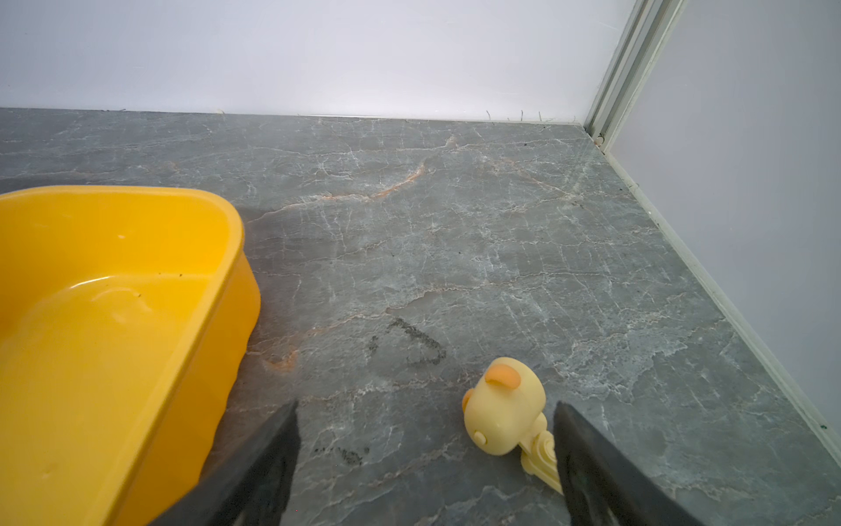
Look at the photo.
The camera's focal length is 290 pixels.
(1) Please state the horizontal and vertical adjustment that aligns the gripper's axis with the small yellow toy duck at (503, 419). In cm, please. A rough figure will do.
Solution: 4 centimetres to the right, then 4 centimetres down
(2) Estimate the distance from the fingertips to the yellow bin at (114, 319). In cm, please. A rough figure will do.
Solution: Approximately 22 centimetres
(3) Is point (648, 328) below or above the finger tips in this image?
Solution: Above
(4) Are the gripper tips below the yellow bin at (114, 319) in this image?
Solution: Yes
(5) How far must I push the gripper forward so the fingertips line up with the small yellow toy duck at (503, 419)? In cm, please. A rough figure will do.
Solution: Approximately 3 centimetres
